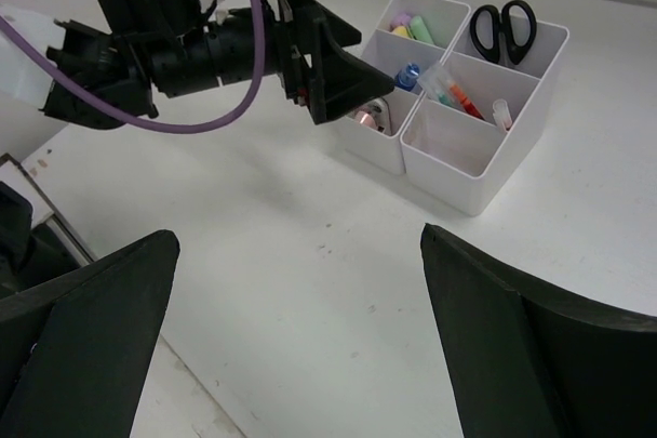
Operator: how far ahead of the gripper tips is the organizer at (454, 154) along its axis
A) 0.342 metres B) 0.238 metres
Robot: B
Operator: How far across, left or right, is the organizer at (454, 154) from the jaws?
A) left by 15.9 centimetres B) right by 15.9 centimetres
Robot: B
